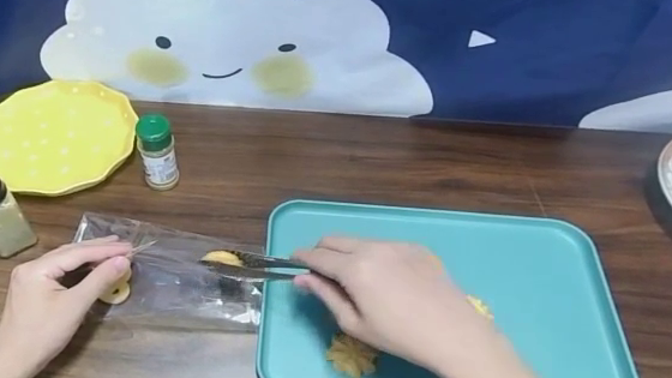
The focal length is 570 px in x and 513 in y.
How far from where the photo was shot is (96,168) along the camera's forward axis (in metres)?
0.606

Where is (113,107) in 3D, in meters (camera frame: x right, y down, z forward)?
(-0.268, -0.111, 0.660)

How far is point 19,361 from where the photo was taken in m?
0.421

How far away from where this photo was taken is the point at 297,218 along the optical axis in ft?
1.990

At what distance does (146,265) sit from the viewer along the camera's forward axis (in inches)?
21.84

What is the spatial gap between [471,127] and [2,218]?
1.768ft

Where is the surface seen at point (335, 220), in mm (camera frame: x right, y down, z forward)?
(-2, 36, 611)

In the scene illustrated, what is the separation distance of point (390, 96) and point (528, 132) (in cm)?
17.1

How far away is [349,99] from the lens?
68.5 centimetres

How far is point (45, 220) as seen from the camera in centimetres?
58.0

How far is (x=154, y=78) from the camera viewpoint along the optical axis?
66.6 cm

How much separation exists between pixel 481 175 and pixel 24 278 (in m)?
0.488

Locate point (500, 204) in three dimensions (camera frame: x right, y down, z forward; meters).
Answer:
(0.165, 0.017, 0.662)

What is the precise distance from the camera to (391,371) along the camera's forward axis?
51.6 centimetres

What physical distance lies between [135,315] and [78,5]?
1.223 feet

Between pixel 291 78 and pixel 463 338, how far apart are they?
0.374 meters

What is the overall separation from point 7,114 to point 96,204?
7.42 inches

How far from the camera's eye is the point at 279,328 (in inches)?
20.92
